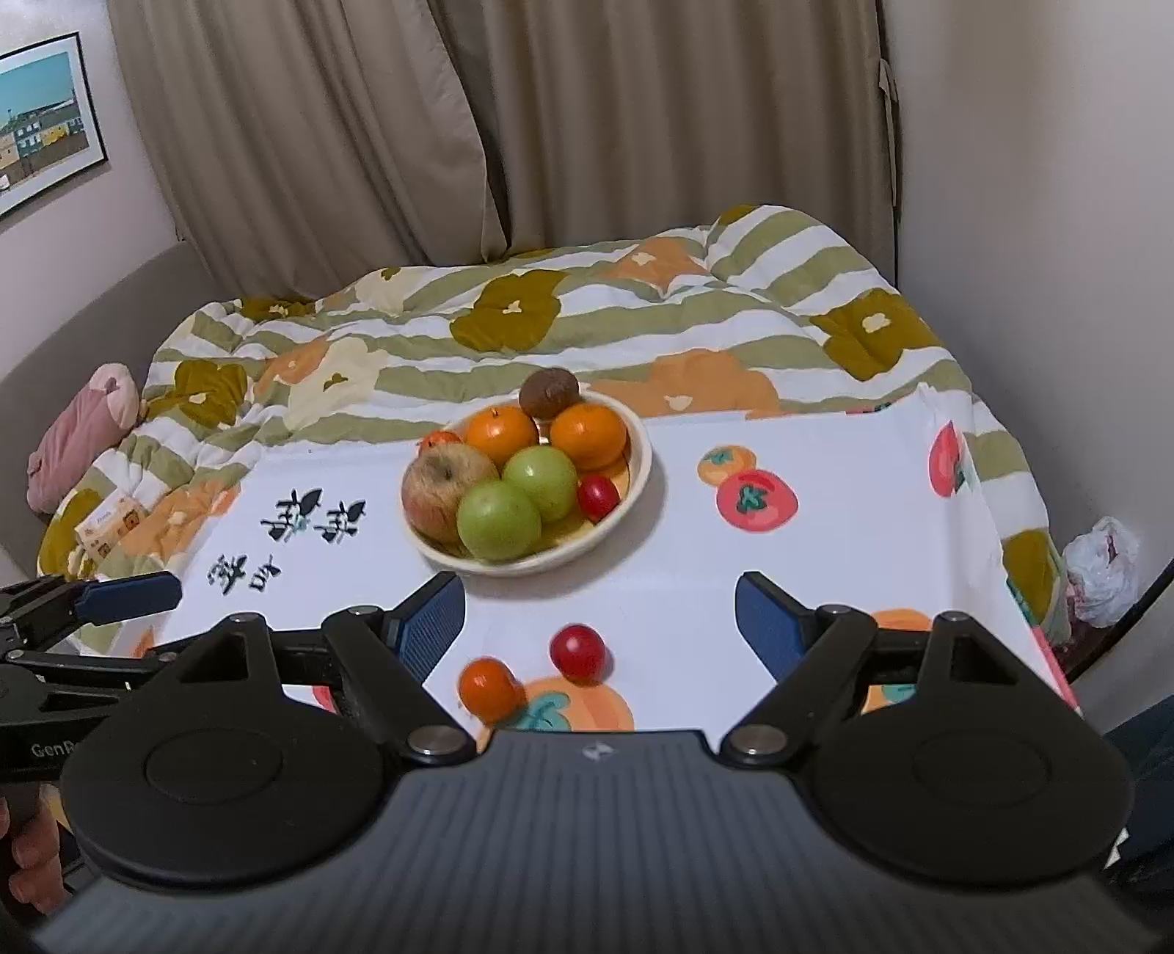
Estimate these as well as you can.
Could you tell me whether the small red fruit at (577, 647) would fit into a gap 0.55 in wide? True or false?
False
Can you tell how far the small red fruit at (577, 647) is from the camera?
11.5 in
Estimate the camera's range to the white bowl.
16.2 in
